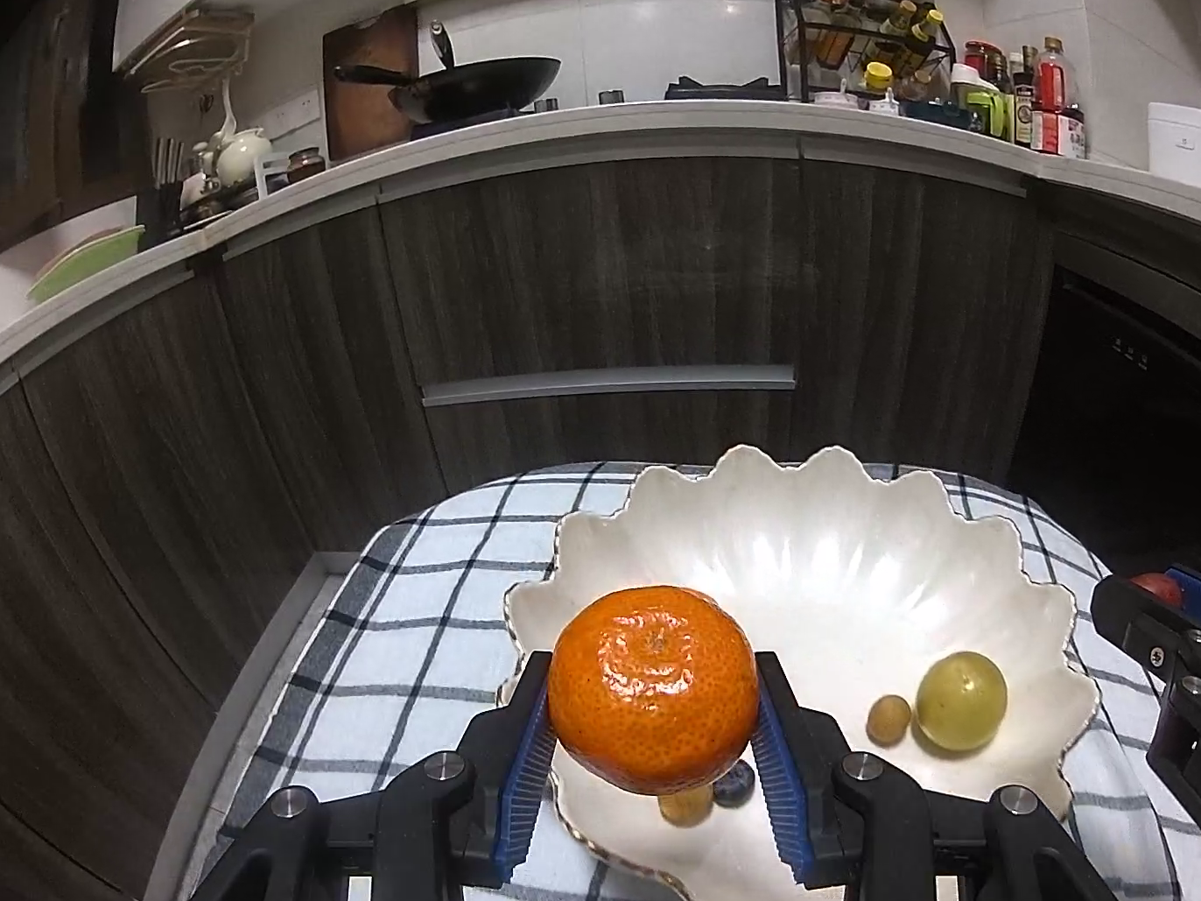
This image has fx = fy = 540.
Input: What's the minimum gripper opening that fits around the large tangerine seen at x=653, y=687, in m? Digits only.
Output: 0.042
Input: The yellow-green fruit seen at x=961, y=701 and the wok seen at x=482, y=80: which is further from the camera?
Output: wok
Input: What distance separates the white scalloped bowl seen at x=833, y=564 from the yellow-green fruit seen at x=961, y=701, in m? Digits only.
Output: 0.135
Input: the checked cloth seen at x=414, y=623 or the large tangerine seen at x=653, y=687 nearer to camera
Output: large tangerine
